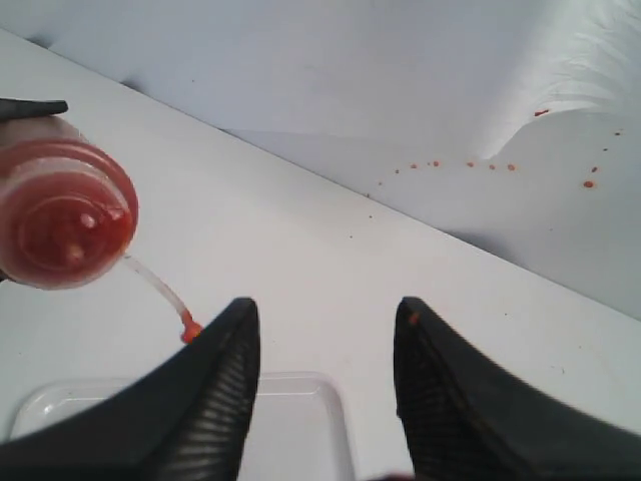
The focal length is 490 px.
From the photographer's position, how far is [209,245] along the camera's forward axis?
23.08 inches

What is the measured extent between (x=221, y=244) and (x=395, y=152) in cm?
24.9

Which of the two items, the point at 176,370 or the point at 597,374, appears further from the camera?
the point at 597,374

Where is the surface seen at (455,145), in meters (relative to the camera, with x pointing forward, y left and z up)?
(0.583, -0.159, 0.086)

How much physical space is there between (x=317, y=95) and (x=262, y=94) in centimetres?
9.2

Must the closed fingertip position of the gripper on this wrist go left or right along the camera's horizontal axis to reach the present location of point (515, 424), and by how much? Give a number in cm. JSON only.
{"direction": "right", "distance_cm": 2.3}

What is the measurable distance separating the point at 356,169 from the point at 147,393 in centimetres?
62.4

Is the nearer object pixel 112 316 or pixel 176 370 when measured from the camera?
pixel 176 370

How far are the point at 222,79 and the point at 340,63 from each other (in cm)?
20.2

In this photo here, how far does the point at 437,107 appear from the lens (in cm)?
56.0

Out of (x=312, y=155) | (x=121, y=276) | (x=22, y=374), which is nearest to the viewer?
(x=22, y=374)

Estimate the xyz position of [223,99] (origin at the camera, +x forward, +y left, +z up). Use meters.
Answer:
(0.739, 0.145, 0.179)

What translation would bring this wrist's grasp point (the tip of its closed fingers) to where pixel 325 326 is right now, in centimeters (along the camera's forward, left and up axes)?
(40.4, -0.3, -8.0)

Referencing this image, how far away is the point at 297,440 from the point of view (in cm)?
42.4

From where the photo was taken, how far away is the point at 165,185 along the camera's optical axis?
0.655 metres

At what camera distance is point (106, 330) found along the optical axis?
47.5cm

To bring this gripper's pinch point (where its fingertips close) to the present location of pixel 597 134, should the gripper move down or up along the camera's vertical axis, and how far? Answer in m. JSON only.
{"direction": "up", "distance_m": 0.120}

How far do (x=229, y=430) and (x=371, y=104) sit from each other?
557 mm

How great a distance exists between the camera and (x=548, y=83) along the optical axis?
1.538 feet

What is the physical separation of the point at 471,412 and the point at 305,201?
61.7 cm

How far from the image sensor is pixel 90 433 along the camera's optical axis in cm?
6.0

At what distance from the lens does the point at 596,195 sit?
0.546 meters

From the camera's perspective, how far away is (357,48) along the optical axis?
0.578m

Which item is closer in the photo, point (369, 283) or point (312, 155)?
point (369, 283)

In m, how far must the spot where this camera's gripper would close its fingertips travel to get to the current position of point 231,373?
0.036

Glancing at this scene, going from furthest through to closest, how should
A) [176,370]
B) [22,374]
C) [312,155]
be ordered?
[312,155]
[22,374]
[176,370]

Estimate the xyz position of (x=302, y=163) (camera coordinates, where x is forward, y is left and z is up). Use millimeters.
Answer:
(728, 26, 82)
